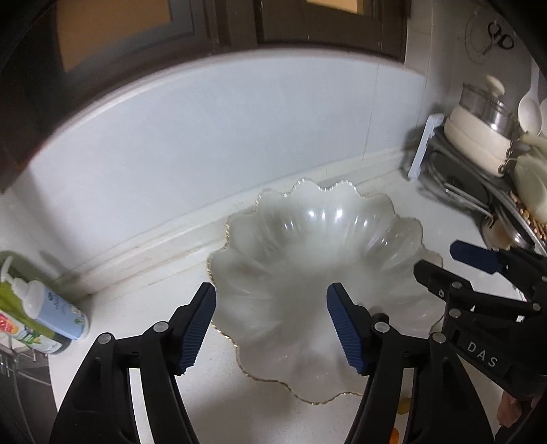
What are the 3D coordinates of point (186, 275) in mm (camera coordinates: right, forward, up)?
(-127, 294, -67)

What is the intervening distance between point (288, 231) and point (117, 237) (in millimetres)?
257

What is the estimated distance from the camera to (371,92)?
0.260 m

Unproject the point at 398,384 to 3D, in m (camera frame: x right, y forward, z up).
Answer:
(0.039, 0.042, -0.047)

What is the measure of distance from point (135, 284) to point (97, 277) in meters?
0.076

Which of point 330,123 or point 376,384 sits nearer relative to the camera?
point 376,384

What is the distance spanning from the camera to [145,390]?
1.60 inches

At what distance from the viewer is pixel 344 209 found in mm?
301

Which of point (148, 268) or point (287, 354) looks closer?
point (287, 354)

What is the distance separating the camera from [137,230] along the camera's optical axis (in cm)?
26.2

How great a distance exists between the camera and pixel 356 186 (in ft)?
1.300

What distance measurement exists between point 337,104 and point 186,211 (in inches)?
10.79

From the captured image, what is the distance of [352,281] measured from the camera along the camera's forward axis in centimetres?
26.6

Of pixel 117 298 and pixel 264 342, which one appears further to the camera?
pixel 117 298

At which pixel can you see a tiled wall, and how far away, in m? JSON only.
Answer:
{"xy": [222, 137], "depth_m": 0.231}

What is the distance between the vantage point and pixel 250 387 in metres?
0.195

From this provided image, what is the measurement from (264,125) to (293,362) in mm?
283

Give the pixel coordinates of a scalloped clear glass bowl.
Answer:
[308,260]

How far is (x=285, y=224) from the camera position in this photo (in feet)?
0.985
